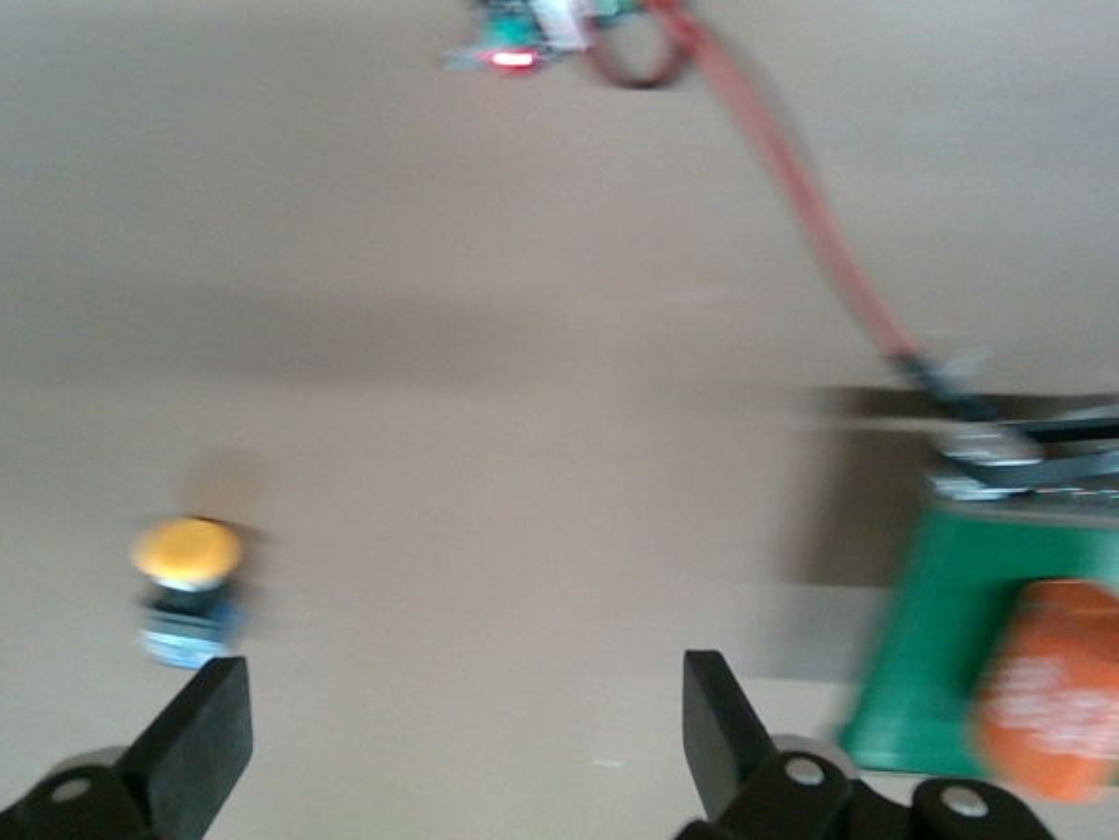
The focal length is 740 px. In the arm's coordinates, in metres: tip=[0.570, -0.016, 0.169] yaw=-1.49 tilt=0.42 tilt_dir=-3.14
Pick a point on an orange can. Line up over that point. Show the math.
Orange can: at (1045, 721)
Going straight down, the gripper lands at: (504, 338)
Offset right in the picture ≈ 0.225 m
Offset up in the picture ≈ -0.138 m
Picture right, in the arm's axes = (cos(yaw), sin(yaw)) = (cos(-1.49), sin(-1.49)) = (0.081, -0.997)
Picture up, in the arm's axes = (-sin(yaw), cos(yaw)) = (0.997, 0.081)
Move = offset right × picture right + offset up × picture up = 0.225 × (0.081, -0.997) + (-0.138) × (0.997, 0.081) = (-0.119, -0.236) m
Target = tip + move = (0.570, -0.016) + (-0.119, -0.236) = (0.451, -0.252) m
Distance to move = √((-0.119)² + (-0.236)²) = 0.264 m
Lined up before the move (within 0.02 m)? 0.264 ≥ 0.02, so no
